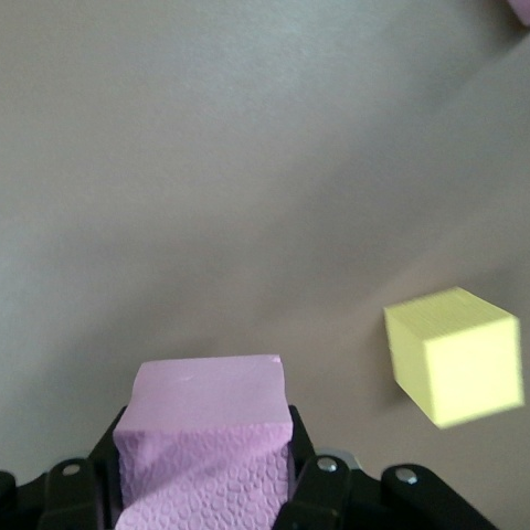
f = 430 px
1. Would pushing the yellow block located at <454, 342> away from the pink block located at <202, 435> send it rightward in this image?
yes
2. If a tool sweeps the pink block located at <202, 435> rightward in the camera image, does the pink block located at <202, 435> get closer to the yellow block located at <454, 342>?
yes
3. To make the pink block located at <202, 435> as far from the camera as the yellow block located at <454, 342>, which way would the pink block located at <202, 435> need to move, toward the camera or away from the camera?
away from the camera
4. If the yellow block located at <454, 342> were perfectly sharp in this shot, would any blur on the pink block located at <202, 435> come from it being behind the focus or in front of the focus?
in front of the focus
